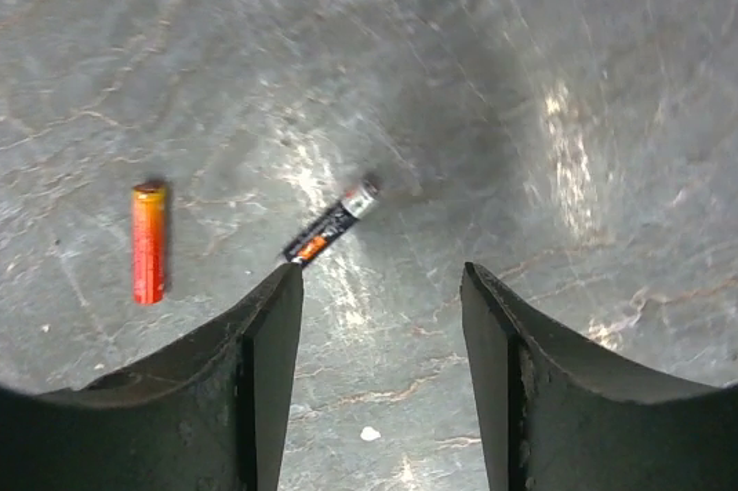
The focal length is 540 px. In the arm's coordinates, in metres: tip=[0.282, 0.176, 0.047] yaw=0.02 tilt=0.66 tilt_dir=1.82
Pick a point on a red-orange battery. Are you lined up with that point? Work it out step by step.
Red-orange battery: pixel (149, 195)
Spot straight below the gripper: (397, 242)
Error right in the image: about -0.083 m
Error up in the image: about 0.016 m
Image right, in the arm's axes = (cos(yaw), sin(yaw)) = (cos(0.02), sin(0.02)) = (1.000, 0.020)
Image up, in the arm's axes = (-sin(yaw), cos(yaw)) = (-0.020, 1.000)
Move = error right * image right + error up * image up = -0.083 * (1.000, 0.020) + 0.016 * (-0.020, 1.000) = (-0.083, 0.014) m
New position = tip + move = (0.282, 0.176) + (-0.083, 0.014) = (0.199, 0.190) m
Distance to move = sqrt((-0.083)^2 + 0.014^2) = 0.084 m
Lined up (within 0.02 m)? 0.084 >= 0.02, so no
